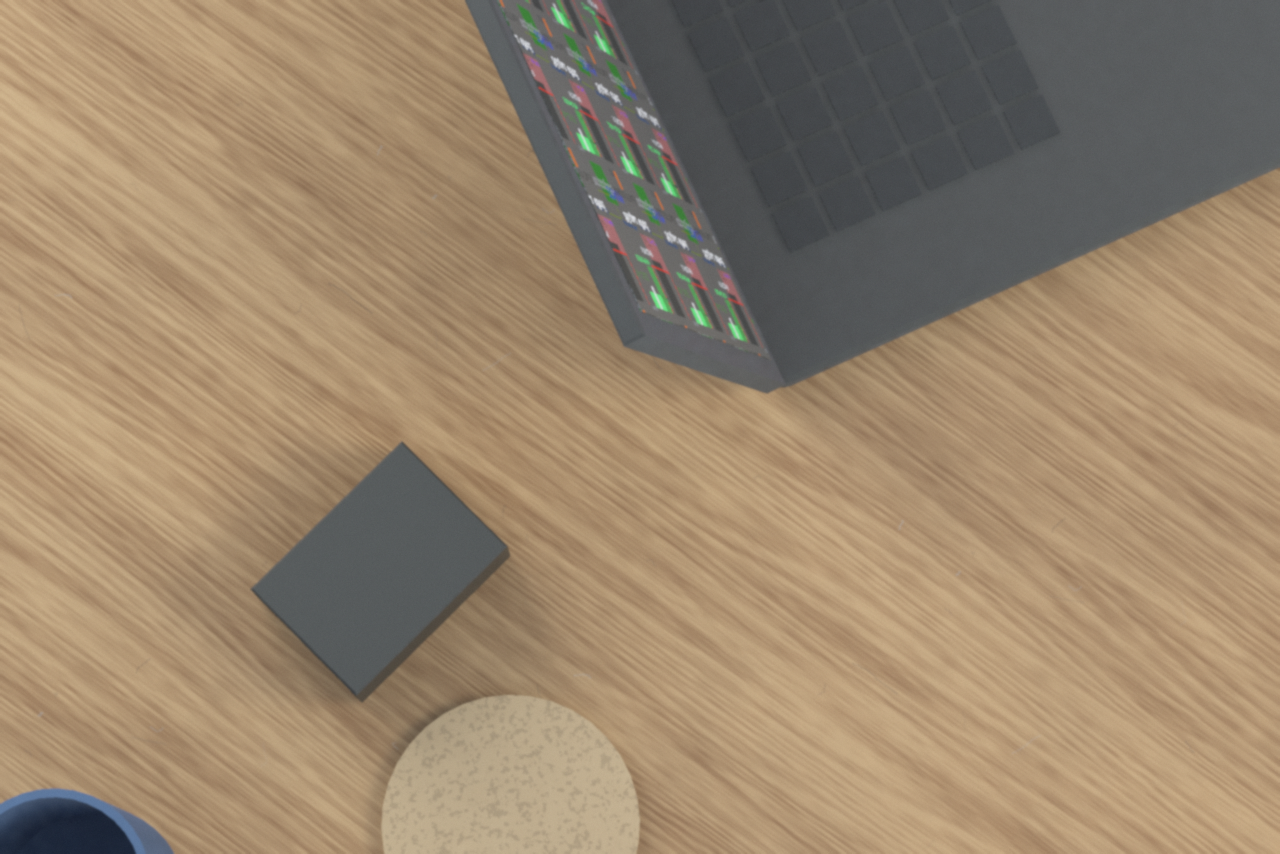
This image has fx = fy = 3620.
**Question:** Has the spot at pixel x=296, y=671 got more than 2 metres of space between it and the camera? Yes or no?
**Answer:** no

**Question:** So how far away from us is the box at x=381, y=571 in this picture?
**Answer:** Close to 1.31 metres.

**Question:** The box at x=381, y=571 to the spot at pixel x=1125, y=163, how far?
**Answer:** It comes to 0.32 metres.

**Question:** Along the viewing direction, how far away is the spot at pixel x=20, y=574?
**Answer:** It's roughly 1.34 metres from the lens.

